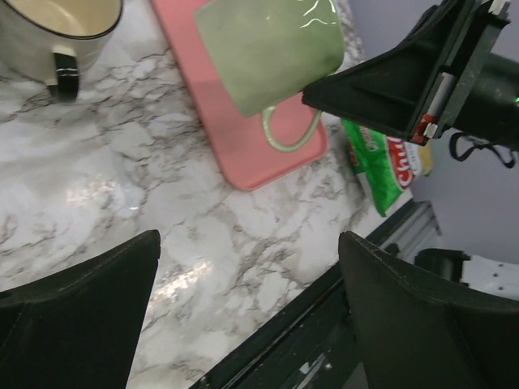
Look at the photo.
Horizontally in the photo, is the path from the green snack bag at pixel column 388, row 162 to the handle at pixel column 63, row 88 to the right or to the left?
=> left
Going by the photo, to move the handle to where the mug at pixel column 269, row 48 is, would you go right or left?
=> right
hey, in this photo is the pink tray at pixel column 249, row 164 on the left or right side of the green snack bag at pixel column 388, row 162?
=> left
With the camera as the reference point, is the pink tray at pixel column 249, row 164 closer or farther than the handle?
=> farther
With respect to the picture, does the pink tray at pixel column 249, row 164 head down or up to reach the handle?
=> up
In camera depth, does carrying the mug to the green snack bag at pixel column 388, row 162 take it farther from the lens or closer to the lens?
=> farther
